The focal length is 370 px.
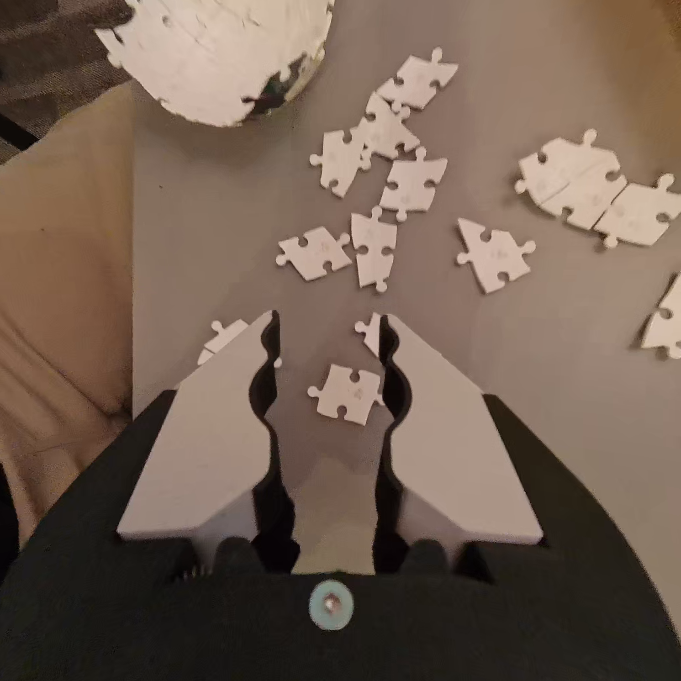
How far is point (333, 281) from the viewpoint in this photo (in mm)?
204

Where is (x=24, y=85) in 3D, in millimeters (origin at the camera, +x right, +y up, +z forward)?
(-1002, 804, 1161)

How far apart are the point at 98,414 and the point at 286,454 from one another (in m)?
0.17

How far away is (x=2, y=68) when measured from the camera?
1186 mm

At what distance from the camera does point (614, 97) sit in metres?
0.19

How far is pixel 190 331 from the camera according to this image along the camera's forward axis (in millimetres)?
214

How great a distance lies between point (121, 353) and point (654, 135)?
35.0 centimetres

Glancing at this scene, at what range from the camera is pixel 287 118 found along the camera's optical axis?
0.22 m

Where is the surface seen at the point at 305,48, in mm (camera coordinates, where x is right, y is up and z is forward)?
(-20, 162, 209)

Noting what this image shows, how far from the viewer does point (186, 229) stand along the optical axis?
8.78 inches

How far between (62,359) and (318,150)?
233 millimetres

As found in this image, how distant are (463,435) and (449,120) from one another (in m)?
0.19

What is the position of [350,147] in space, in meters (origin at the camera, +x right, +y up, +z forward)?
(0.005, 0.107, 0.209)

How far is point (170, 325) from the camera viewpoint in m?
0.22

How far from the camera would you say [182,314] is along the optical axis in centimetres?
21.7

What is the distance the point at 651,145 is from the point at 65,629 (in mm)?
268

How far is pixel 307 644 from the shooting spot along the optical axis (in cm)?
4.5

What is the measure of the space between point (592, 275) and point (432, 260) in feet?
0.25
